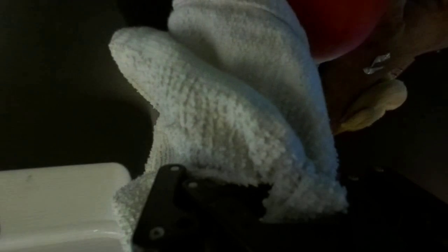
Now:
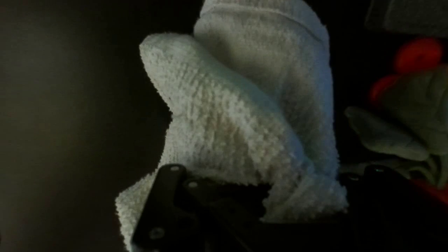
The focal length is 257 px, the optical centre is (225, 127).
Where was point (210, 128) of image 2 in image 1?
moved
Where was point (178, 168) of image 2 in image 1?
on the gripper
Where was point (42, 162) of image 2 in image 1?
out of view
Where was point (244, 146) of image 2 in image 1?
moved
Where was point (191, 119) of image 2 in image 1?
moved
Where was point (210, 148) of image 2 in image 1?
moved
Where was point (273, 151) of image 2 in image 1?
moved
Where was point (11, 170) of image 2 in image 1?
out of view
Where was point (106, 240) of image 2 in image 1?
out of view
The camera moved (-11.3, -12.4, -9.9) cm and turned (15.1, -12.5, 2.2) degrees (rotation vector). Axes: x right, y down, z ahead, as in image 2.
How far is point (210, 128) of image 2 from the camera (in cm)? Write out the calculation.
Same point in image 1: it moved, so can't triangulate
Estimated depth: about 12.4 cm
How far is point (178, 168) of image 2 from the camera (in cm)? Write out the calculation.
Same point in image 1: it moves with the camera, so can't triangulate
Estimated depth: about 12.3 cm
